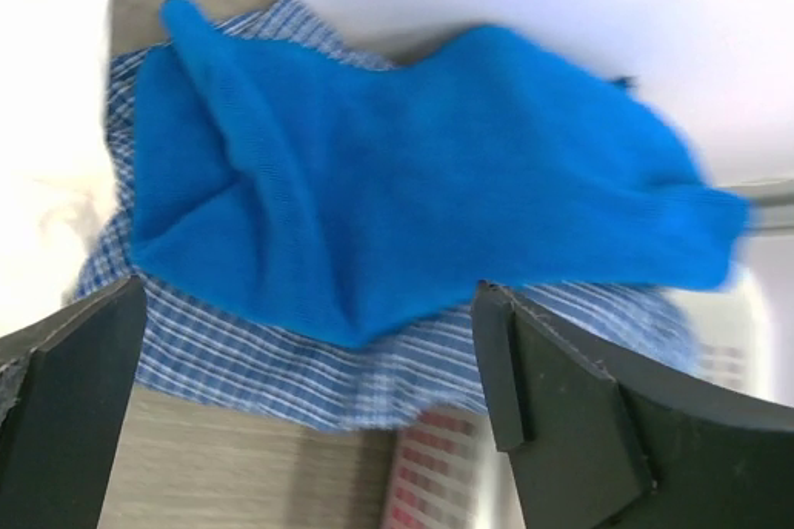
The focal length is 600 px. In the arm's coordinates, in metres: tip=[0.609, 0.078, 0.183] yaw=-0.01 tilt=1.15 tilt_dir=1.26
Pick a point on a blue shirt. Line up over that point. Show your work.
Blue shirt: pixel (442, 163)
Spot straight below the gripper: (158, 311)
Gap right in the image ≈ 0.102 m
Gap up in the image ≈ 0.064 m
Image right, in the arm's axes = (cos(yaw), sin(yaw)) = (cos(-0.01), sin(-0.01)) = (1.000, -0.010)
Image up, in the arm's axes = (-sin(yaw), cos(yaw)) = (0.010, 1.000)
Move = gap right · image right + gap up · image up = 0.102 · (1.000, -0.010) + 0.064 · (0.010, 1.000) = (0.103, 0.063) m
New position = tip + move = (0.609, 0.078) + (0.103, 0.063) = (0.712, 0.141) m
Distance to move = √(0.103² + 0.063²) = 0.121 m
Lined up before moving (within 0.02 m)? 0.121 ≥ 0.02, so no
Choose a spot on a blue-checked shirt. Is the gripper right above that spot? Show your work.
Blue-checked shirt: pixel (288, 379)
Spot straight below the gripper: (158, 311)
Gap right in the image ≈ 0.050 m
Gap up in the image ≈ -0.027 m
Image right, in the arm's axes = (cos(yaw), sin(yaw)) = (cos(-0.01), sin(-0.01)) = (1.000, -0.010)
Image up, in the arm's axes = (-sin(yaw), cos(yaw)) = (0.010, 1.000)
Move = gap right · image right + gap up · image up = 0.050 · (1.000, -0.010) + (-0.027) · (0.010, 1.000) = (0.050, -0.028) m
New position = tip + move = (0.609, 0.078) + (0.050, -0.028) = (0.659, 0.050) m
Distance to move = √(0.050² + (-0.028)²) = 0.057 m
Lined up (within 0.02 m)? 0.057 ≥ 0.02, so no
